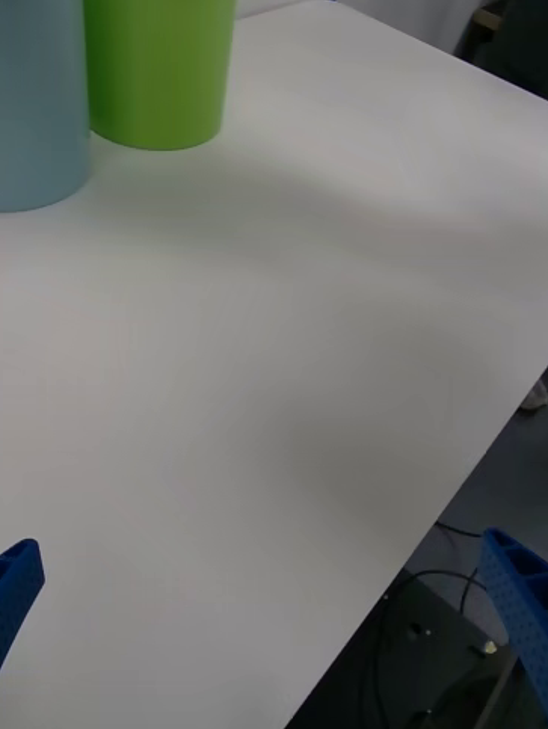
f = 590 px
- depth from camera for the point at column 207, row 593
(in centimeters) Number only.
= 31.7
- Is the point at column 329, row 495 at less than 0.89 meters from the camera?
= yes
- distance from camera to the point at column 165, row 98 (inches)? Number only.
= 21.8
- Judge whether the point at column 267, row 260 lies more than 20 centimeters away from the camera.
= yes
